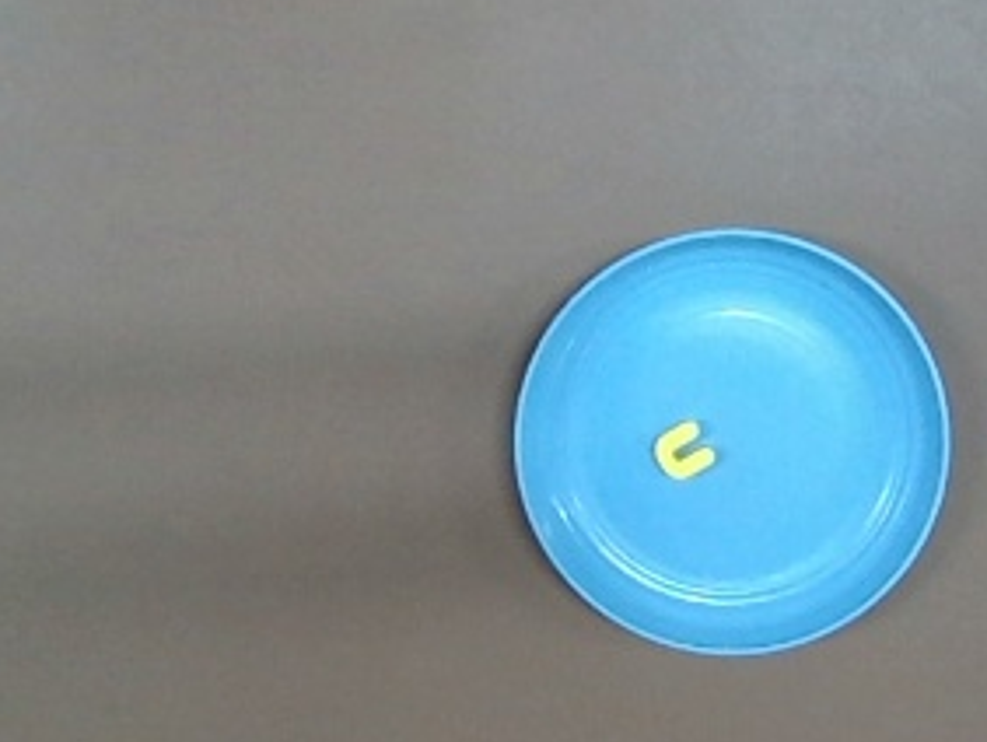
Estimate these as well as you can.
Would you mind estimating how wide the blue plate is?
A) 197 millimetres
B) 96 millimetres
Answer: A
